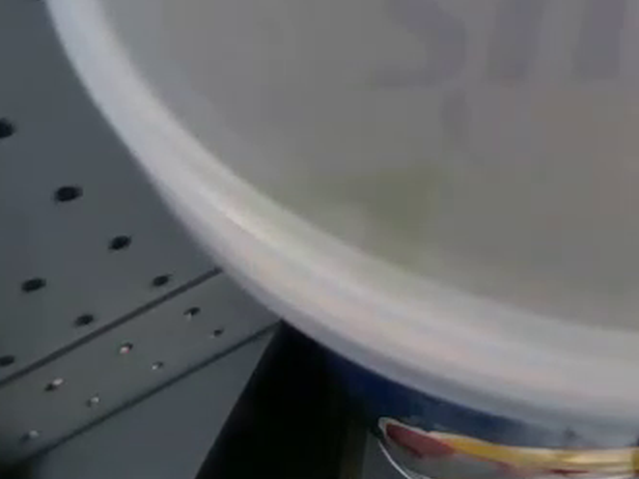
From where the picture was taken, pixel <126, 367> is about 23.6 cm away.
The camera sees pixel <174, 367> at a depth of 24.9 cm.
In this image, the depth of pixel <47, 454> is roughly 25.3 cm.
Of pixel <68, 340> and pixel <199, 414>, nearest the camera position is pixel <68, 340>.
A string stretched from pixel <126, 367> to pixel <199, 414> would measure 3.2 cm.
